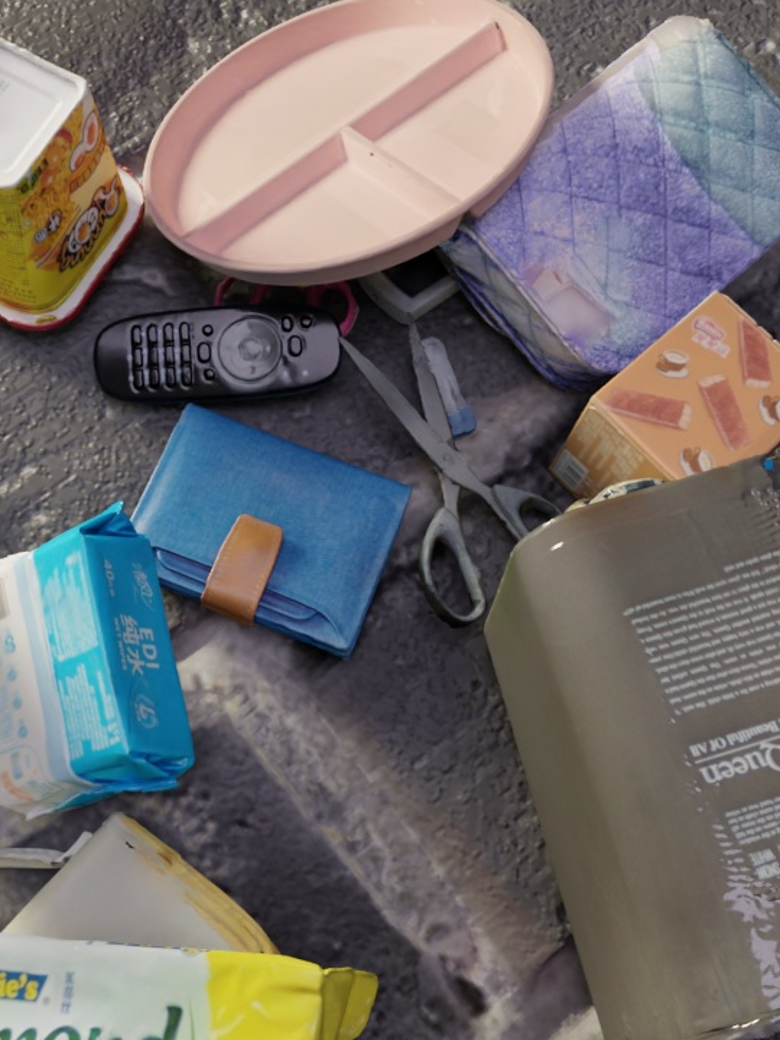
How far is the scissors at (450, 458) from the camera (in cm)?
69.7
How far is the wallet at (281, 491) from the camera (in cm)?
69.0
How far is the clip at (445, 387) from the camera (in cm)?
72.8
